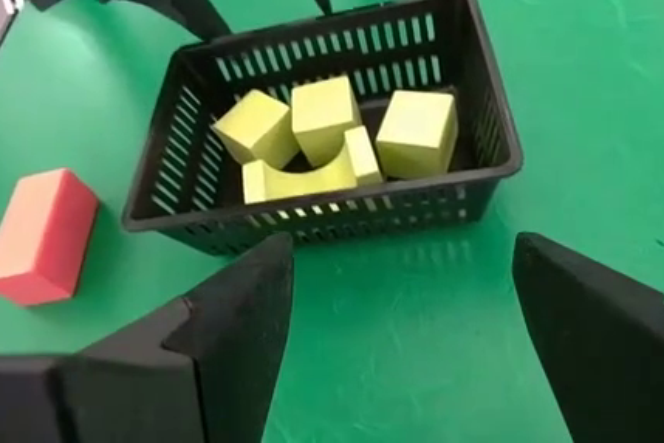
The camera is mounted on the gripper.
Scanning the image right to left, which of the pale yellow bar block at 271,185 or the pink-red bar block at 31,271 would the arm reach last? the pink-red bar block
Someone behind the camera is looking at the pink-red bar block at 31,271. Which way should they turn their head to see the pale yellow cube at 254,133, right or left? right
